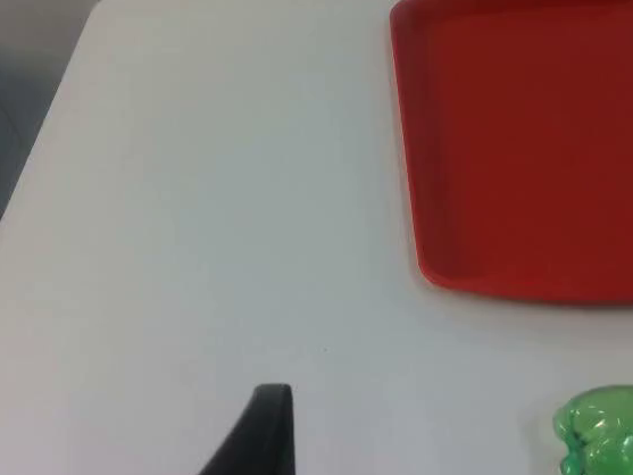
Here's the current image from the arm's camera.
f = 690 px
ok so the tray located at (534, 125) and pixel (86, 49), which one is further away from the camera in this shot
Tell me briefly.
That's pixel (86, 49).
